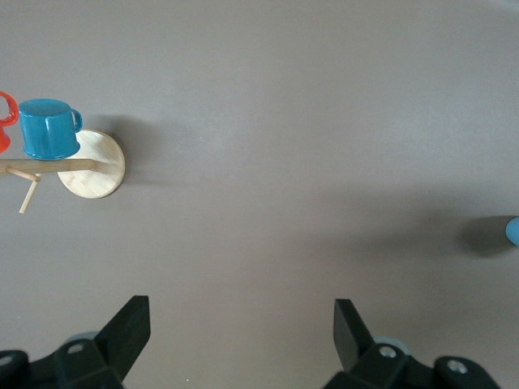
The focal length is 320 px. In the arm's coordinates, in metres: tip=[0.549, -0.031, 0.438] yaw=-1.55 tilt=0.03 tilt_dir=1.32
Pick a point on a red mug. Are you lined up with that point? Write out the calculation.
Red mug: pixel (11, 117)
Where the gripper would land: (263, 211)
Offset right in the picture ≈ -0.295 m
Offset up in the picture ≈ 0.147 m
Picture right, in the arm's axes = (cos(yaw), sin(yaw)) = (cos(-1.55), sin(-1.55)) = (0.021, -1.000)
Picture up, in the arm's axes = (-sin(yaw), cos(yaw)) = (1.000, 0.021)
Move = offset right × picture right + offset up × picture up = -0.295 × (0.021, -1.000) + 0.147 × (1.000, 0.021) = (0.141, 0.298) m
Goal = tip + move = (0.549, -0.031) + (0.141, 0.298) = (0.690, 0.267) m
Length of the move = √(0.141² + 0.298²) = 0.330 m
Lined up (within 0.02 m)? 0.330 ≥ 0.02, so no
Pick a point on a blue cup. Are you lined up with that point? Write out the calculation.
Blue cup: pixel (49, 123)
Where the gripper would land: (263, 211)
Offset right in the picture ≈ -0.293 m
Offset up in the picture ≈ 0.150 m
Picture right, in the arm's axes = (cos(yaw), sin(yaw)) = (cos(-1.55), sin(-1.55)) = (0.021, -1.000)
Picture up, in the arm's axes = (-sin(yaw), cos(yaw)) = (1.000, 0.021)
Move = offset right × picture right + offset up × picture up = -0.293 × (0.021, -1.000) + 0.150 × (1.000, 0.021) = (0.144, 0.296) m
Goal = tip + move = (0.549, -0.031) + (0.144, 0.296) = (0.693, 0.265) m
Length of the move = √(0.144² + 0.296²) = 0.329 m
Lined up (within 0.02 m)? 0.329 ≥ 0.02, so no
